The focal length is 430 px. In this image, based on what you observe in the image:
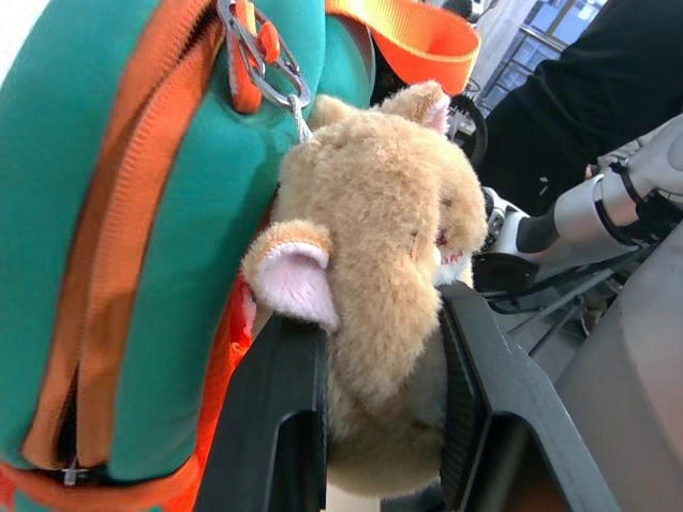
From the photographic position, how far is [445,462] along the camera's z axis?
7.2cm

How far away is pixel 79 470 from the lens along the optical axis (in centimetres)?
10.1

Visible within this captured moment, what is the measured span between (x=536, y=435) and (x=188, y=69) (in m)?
0.09

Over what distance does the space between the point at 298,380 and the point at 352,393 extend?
11 mm

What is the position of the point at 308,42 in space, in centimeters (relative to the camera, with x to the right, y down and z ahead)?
(-0.8, -5.1, 10.1)

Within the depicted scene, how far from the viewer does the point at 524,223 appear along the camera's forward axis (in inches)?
15.06

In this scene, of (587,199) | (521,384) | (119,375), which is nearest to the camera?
(521,384)

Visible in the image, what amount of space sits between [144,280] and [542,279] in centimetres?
37.4

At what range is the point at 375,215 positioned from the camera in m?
0.07

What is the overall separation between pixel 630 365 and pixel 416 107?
0.858 feet

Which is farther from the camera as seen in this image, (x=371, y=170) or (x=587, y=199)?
(x=587, y=199)

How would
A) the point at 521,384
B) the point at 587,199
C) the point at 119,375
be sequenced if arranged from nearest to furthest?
the point at 521,384
the point at 119,375
the point at 587,199

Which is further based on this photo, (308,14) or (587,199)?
(587,199)

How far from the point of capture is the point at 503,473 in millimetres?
64

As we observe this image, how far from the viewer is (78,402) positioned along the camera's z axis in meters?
0.09

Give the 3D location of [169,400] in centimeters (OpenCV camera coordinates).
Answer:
(-3.9, 3.3, 9.6)

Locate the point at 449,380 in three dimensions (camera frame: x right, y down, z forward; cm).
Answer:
(1.8, 2.1, 7.0)

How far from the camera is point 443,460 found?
0.241ft

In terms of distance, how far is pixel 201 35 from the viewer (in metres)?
0.08

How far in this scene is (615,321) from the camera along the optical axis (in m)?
0.29

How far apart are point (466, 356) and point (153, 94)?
73 mm
